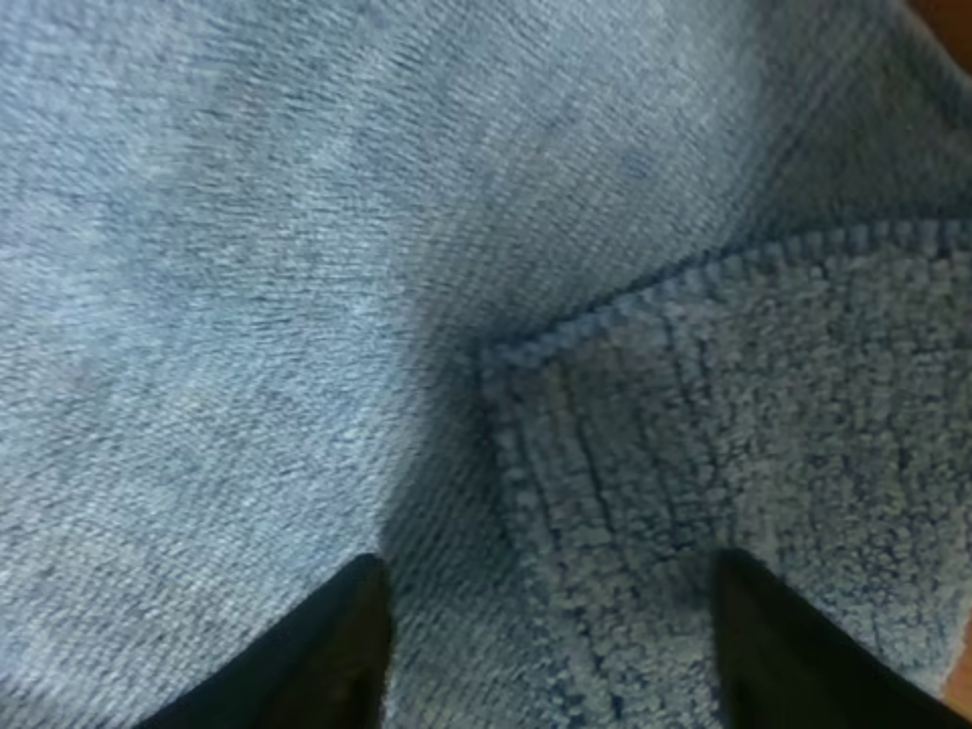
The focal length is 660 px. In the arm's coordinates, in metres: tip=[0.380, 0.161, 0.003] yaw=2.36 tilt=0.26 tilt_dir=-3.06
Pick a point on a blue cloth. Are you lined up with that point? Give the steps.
Blue cloth: at (268, 205)
Going straight down, the gripper lands at: (537, 590)
Error right in the picture ≈ -0.035 m
Error up in the picture ≈ 0.055 m
Picture right, in the arm's axes = (cos(yaw), sin(yaw)) = (cos(2.36), sin(2.36)) = (-0.710, 0.704)
Picture up, in the arm's axes = (-sin(yaw), cos(yaw)) = (-0.704, -0.710)
Move = error right * picture right + error up * picture up = -0.035 * (-0.710, 0.704) + 0.055 * (-0.704, -0.710) = (-0.014, -0.064) m
New position = tip + move = (0.380, 0.161) + (-0.014, -0.064) = (0.366, 0.097) m
Distance to move = sqrt((-0.014)^2 + (-0.064)^2) = 0.066 m
Lined up (within 0.02 m)? 0.066 >= 0.02, so no
